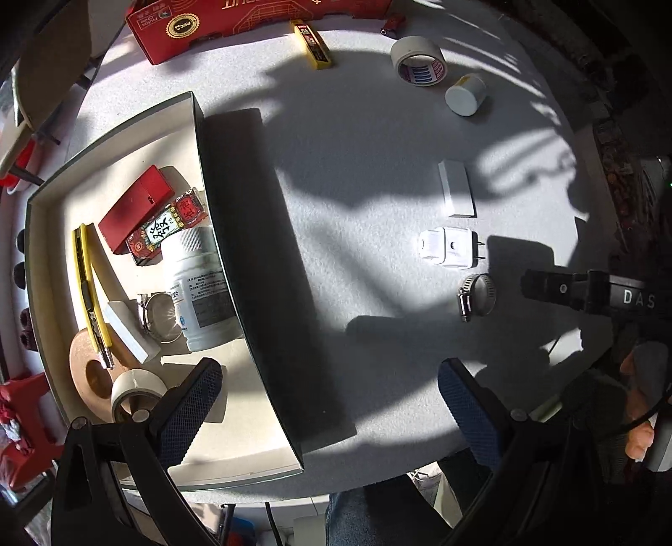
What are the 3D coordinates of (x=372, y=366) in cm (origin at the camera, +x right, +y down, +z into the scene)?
(3.2, 6.0, 18.6)

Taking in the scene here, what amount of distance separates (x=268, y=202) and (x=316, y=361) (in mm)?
120

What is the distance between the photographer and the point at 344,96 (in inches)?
7.21

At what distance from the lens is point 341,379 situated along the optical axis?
18.3 cm

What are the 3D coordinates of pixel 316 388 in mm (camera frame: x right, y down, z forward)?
(-10, 75, 180)

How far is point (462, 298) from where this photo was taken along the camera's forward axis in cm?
18.9

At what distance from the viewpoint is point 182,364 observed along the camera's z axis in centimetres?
16.1

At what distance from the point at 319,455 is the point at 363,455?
0.04 meters

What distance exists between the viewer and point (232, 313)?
0.14 meters

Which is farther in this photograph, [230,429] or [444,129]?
[444,129]

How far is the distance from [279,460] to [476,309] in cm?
19.7

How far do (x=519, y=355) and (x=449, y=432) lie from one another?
0.11 metres

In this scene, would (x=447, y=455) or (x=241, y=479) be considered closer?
(x=241, y=479)

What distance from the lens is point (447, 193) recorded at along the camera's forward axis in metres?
0.19

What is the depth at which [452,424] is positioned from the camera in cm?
19.6

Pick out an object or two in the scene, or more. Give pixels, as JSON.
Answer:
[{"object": "tray", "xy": [192, 138]}]

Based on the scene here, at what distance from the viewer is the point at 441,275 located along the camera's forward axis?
194 mm
